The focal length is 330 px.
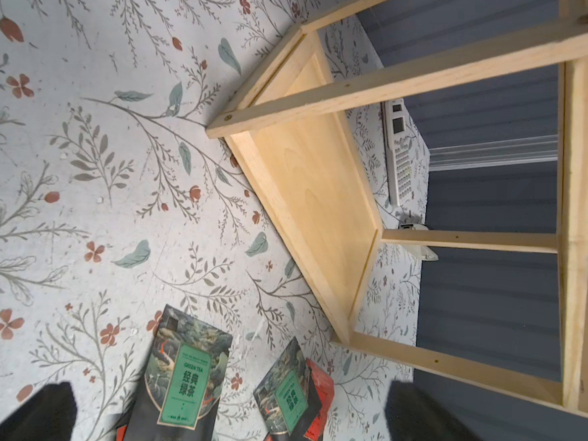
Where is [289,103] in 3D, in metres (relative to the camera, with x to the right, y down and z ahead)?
(-0.004, -0.072, 0.222)

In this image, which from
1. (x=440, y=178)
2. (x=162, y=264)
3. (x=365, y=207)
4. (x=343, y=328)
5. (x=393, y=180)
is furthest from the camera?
(x=440, y=178)

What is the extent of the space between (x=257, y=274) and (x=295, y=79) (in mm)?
180

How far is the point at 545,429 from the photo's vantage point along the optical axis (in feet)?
2.27

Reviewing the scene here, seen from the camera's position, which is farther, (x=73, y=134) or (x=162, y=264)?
(x=162, y=264)

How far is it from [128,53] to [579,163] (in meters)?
0.25

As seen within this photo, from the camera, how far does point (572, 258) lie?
22.3 cm

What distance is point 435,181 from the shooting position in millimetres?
905

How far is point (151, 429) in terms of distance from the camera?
21.7 centimetres

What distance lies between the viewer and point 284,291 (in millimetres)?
359

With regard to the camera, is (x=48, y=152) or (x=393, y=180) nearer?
(x=48, y=152)

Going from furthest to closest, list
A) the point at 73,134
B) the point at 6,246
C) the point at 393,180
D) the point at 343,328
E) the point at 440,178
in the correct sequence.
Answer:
the point at 440,178, the point at 393,180, the point at 343,328, the point at 73,134, the point at 6,246

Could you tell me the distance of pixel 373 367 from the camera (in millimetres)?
571

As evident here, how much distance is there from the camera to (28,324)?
0.506ft

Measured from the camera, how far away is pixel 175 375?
233 mm

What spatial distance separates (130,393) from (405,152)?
576 millimetres

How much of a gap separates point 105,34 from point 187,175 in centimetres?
10.3

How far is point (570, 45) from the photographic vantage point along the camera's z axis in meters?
0.15

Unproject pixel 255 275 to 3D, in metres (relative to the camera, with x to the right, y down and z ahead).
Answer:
(-0.038, 0.049, 0.318)

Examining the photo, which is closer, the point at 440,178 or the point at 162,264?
the point at 162,264

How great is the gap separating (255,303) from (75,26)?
0.25 m

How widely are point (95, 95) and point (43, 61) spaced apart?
31 millimetres

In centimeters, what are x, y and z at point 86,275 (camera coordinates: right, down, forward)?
(-12.4, 3.1, 18.0)
